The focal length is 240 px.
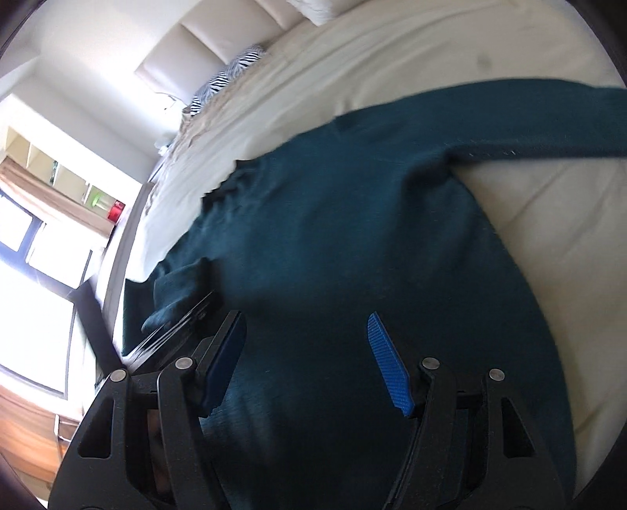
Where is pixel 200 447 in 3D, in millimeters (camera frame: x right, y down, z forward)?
(-26, 45, 43)

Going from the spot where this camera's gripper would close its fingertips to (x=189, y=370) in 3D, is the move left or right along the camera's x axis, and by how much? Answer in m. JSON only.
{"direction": "left", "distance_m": 0.041}

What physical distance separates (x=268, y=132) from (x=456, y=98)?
0.356 m

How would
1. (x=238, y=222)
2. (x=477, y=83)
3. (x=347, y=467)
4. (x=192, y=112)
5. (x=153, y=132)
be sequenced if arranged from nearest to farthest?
(x=347, y=467) < (x=477, y=83) < (x=238, y=222) < (x=192, y=112) < (x=153, y=132)

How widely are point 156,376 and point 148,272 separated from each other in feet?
1.850

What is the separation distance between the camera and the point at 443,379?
63 millimetres

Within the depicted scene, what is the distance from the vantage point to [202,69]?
1316mm

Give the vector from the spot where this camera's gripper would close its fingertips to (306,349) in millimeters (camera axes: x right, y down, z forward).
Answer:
(-2, 38, 69)

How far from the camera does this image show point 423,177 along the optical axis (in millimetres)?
186

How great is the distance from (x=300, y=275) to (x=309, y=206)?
78mm

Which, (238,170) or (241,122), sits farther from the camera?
(241,122)

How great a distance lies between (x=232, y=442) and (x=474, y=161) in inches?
14.18

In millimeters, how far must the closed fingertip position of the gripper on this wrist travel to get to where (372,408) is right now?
83

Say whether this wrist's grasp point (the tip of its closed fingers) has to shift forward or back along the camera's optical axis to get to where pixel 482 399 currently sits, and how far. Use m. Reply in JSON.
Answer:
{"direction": "back", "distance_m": 0.076}

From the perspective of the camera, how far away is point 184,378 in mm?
66

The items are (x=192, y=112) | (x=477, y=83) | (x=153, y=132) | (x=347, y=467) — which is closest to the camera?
(x=347, y=467)

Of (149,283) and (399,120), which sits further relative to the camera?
(149,283)

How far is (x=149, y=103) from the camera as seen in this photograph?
157.4 centimetres

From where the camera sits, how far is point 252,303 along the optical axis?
0.836 ft

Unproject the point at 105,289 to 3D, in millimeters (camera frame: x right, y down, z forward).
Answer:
(-1400, 203, 1271)

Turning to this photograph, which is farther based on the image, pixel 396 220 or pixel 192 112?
pixel 192 112

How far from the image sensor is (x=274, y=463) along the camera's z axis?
16.1 centimetres

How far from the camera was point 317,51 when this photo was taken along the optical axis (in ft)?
1.746

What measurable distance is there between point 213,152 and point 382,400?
0.677m

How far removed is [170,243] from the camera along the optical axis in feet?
1.624

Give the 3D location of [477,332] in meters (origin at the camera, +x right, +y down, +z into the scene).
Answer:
(0.110, 0.046, 0.125)

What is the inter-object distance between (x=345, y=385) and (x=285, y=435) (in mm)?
73
